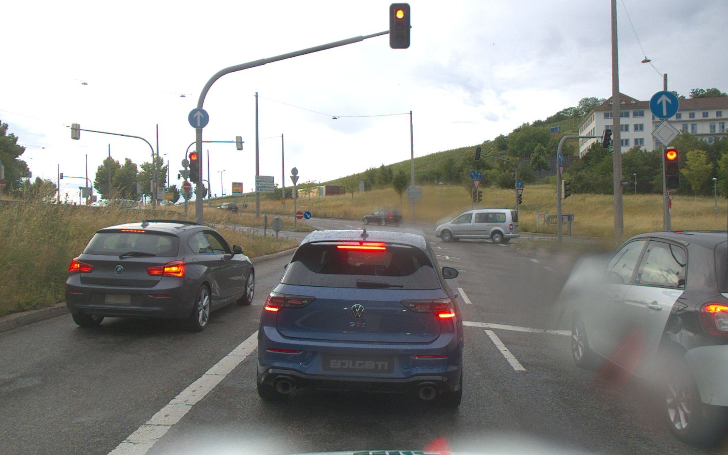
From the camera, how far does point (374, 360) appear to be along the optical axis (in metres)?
4.59

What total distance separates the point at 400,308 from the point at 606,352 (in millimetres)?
2985

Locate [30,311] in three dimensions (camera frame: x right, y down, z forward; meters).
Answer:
(-4.90, 1.21, 8.85)

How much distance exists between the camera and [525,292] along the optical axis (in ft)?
47.6

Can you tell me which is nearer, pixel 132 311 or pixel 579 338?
pixel 579 338

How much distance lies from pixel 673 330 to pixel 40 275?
355 inches

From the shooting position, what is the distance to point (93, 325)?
8436 mm

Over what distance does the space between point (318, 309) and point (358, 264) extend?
52 centimetres

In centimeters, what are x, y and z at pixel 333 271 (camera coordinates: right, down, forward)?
(-29, 36, 486)

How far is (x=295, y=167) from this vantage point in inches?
1876

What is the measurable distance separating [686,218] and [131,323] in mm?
49943

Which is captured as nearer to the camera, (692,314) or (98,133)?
(692,314)

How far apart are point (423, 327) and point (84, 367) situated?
3781mm

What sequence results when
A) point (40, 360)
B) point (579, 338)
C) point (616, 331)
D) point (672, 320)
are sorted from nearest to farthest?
1. point (672, 320)
2. point (616, 331)
3. point (40, 360)
4. point (579, 338)

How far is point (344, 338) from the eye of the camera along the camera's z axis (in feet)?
15.2

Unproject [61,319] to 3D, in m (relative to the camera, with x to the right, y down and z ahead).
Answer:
(-4.48, 1.33, 8.88)

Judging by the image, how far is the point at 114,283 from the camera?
25.6 ft

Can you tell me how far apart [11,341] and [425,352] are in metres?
5.63

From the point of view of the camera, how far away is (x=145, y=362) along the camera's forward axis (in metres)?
6.60

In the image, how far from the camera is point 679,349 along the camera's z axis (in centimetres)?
483

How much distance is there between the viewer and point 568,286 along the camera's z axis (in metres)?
16.4

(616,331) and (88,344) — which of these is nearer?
(616,331)

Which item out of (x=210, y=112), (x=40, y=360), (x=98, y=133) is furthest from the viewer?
(x=98, y=133)
